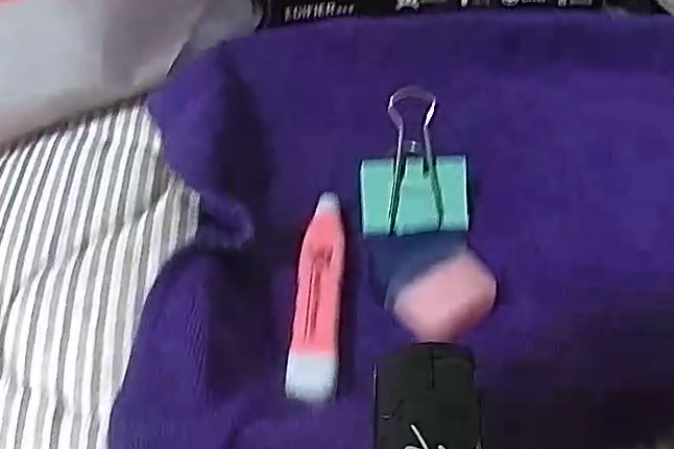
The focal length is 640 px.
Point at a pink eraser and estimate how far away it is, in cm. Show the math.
Pixel: (443, 296)
Opposite edges: (407, 331), (486, 269)
Apparent span = √((486 - 407)² + (331 - 269)²) = 100 px
Actual span ≈ 3.5 cm
Distance from the camera = focal length × actual span / apparent span = 640 × 3.5 / 100 = 22.4 cm
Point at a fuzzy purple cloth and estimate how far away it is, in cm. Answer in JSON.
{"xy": [592, 317], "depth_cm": 22.9}
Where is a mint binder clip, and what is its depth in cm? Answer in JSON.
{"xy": [415, 195], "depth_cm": 24.5}
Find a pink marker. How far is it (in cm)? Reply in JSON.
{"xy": [315, 305], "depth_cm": 21.3}
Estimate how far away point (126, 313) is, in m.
0.230
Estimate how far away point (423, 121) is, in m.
0.290
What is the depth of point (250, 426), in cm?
16.3
